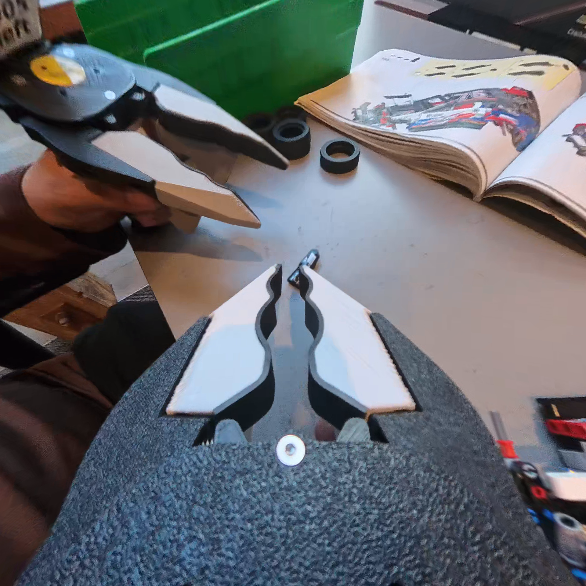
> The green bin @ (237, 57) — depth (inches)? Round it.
10 inches
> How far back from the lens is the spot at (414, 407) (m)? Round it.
0.06 metres
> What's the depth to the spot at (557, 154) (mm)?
204 millimetres
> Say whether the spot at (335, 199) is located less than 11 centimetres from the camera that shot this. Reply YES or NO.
NO
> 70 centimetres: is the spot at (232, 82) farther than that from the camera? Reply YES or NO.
NO
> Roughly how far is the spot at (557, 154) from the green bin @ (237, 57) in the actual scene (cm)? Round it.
31 centimetres
